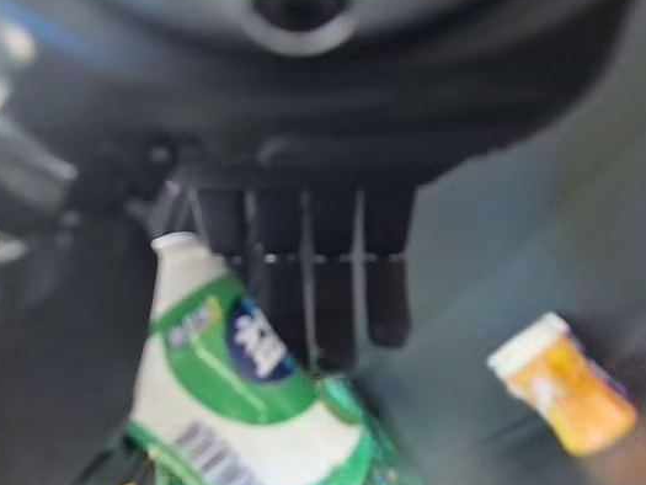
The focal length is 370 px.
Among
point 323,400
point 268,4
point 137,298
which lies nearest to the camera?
point 268,4

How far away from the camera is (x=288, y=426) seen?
0.279 feet

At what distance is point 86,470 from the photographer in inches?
2.62

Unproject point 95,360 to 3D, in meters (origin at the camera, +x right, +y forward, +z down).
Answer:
(-0.039, 0.061, 0.020)

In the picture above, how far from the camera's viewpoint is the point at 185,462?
3.09 inches

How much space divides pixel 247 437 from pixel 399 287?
0.203 feet

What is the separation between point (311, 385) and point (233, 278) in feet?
0.111

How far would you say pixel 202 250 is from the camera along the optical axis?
9.0 centimetres

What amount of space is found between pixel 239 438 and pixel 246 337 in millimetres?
23

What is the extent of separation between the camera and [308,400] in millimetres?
89

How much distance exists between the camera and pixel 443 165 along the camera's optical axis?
65 millimetres

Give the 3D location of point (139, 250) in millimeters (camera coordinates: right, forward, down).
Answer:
(-32, 65, 1)

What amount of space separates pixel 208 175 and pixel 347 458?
75 millimetres

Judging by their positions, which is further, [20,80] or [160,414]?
[160,414]

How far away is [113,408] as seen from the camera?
67 mm

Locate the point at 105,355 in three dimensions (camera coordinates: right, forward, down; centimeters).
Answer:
(-3.8, 6.3, 2.0)

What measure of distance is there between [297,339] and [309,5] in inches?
3.29

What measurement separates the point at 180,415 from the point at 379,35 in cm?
8.0

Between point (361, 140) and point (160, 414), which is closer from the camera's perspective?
point (361, 140)

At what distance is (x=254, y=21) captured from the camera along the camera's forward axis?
0.148 ft

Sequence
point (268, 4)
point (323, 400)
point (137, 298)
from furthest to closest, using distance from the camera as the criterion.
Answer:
point (323, 400) → point (137, 298) → point (268, 4)

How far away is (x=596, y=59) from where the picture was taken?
5.3 cm
